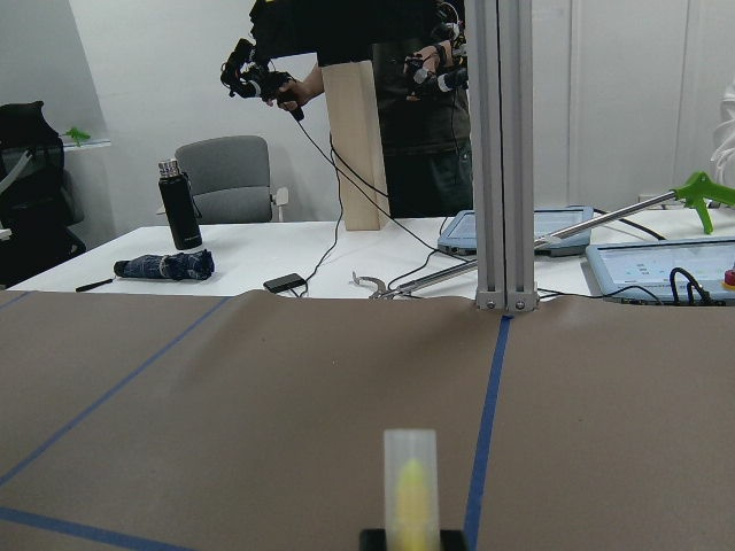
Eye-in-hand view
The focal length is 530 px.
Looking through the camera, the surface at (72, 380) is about 61 centimetres away.
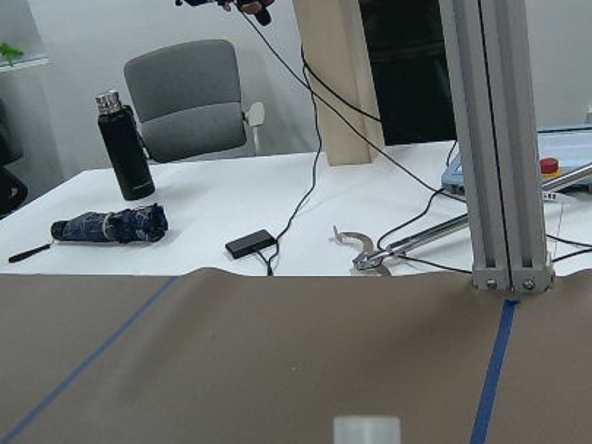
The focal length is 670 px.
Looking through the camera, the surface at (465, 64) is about 54 centimetres away.
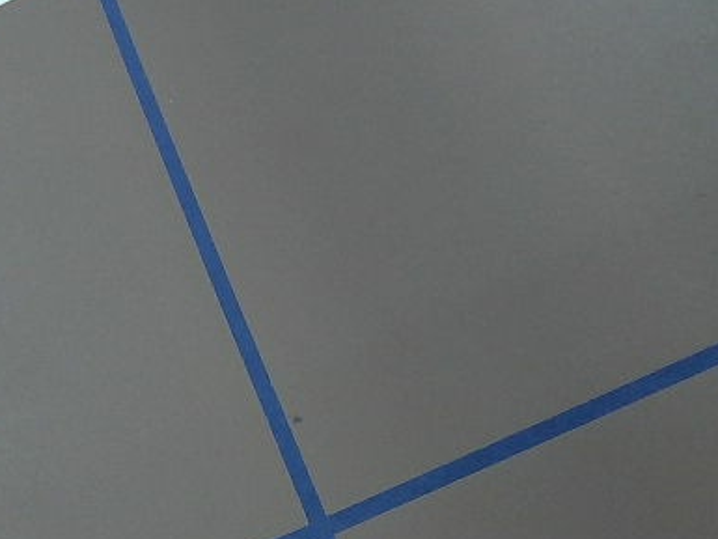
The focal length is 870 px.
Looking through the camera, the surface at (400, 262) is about 49 centimetres away.
